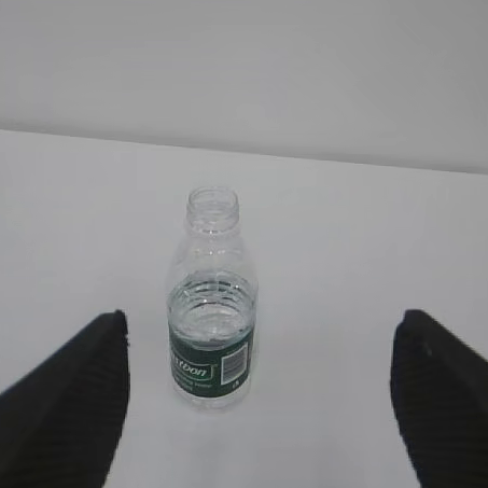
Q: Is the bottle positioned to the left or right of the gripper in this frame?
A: left
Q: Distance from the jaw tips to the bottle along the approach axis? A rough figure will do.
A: about 18cm
